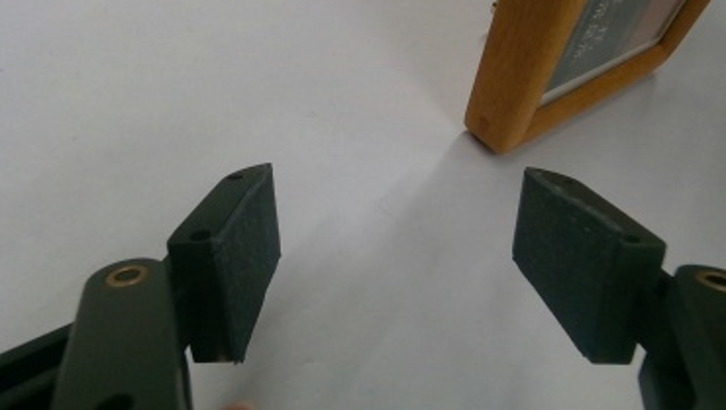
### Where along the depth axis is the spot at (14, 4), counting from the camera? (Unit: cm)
Roughly 16.3 cm from the viewpoint.

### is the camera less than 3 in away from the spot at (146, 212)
Nope.

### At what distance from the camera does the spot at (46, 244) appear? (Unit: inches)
About 4.7 in.

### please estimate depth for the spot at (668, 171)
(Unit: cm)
I'd estimate 17.2 cm.

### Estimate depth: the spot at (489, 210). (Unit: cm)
Approximately 14.9 cm.

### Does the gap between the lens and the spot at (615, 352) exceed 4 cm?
Yep.

